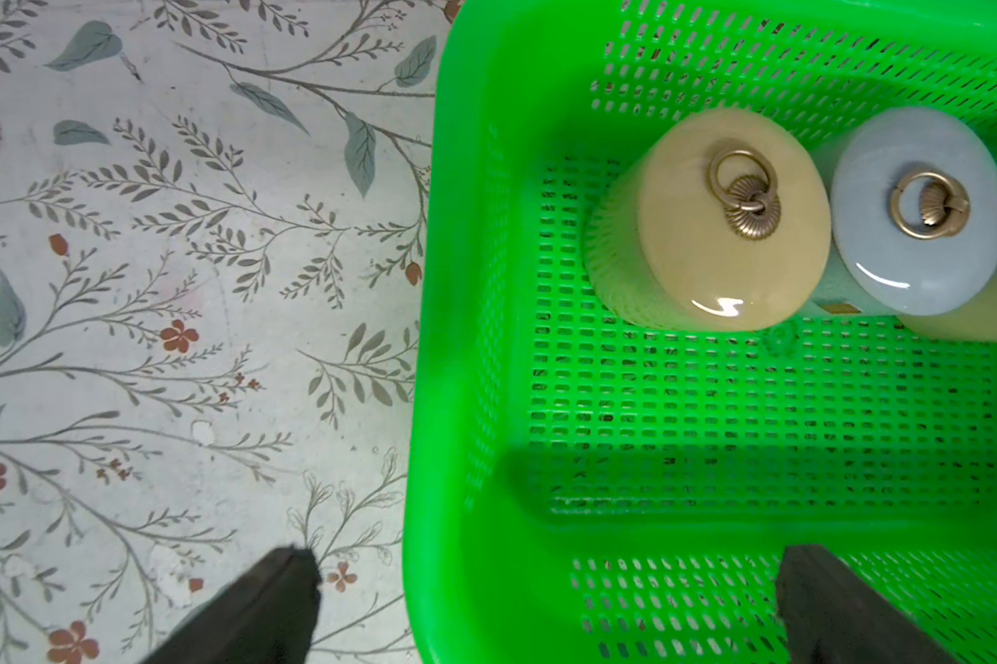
To put the tea canister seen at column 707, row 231 dead centre, is aiming the camera a bit more to the left the correct fix?

No.

If the tea canister were dragged vertically to the bottom of the photo, would the bottom-right quarter contain it?

Yes.

